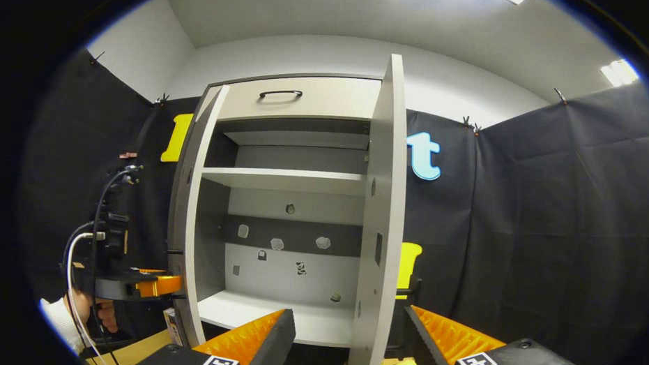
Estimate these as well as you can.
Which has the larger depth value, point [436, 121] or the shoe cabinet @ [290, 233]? point [436, 121]
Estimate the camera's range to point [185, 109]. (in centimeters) 85.0 centimeters
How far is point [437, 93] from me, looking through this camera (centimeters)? 110.8 centimeters
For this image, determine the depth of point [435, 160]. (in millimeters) 907 millimeters
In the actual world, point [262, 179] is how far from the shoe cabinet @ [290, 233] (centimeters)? 24.4 centimeters
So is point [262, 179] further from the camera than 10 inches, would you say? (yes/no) yes
